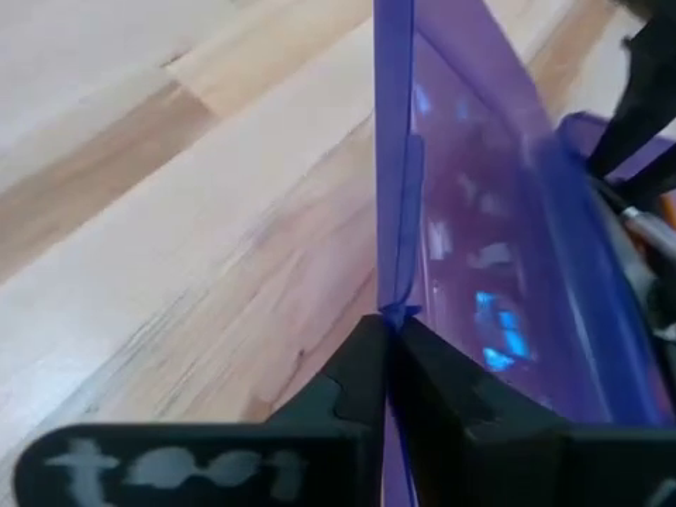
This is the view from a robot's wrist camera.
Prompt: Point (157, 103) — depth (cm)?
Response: Approximately 20.6 cm

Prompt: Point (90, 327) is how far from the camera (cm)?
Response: Approximately 16.1 cm

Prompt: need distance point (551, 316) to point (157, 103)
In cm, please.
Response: Approximately 21.2 cm

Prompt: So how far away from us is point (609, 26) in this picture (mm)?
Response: Approximately 407 mm

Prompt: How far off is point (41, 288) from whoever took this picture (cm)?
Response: Approximately 16.0 cm

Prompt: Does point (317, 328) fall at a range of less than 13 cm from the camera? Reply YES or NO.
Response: NO

